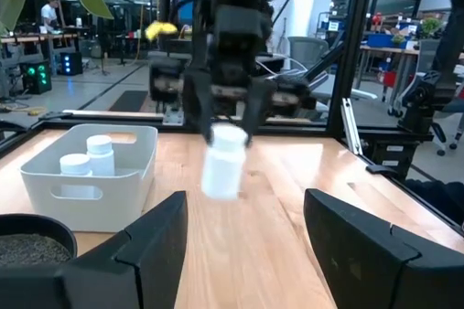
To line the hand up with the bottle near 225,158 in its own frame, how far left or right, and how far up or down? 0.002 m left; 0.048 m down.
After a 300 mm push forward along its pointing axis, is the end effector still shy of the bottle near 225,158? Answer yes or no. No.
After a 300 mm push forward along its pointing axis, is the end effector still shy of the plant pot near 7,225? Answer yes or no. No.
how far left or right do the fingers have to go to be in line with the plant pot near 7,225 0.186 m left.
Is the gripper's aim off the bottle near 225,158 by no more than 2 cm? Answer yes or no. No.
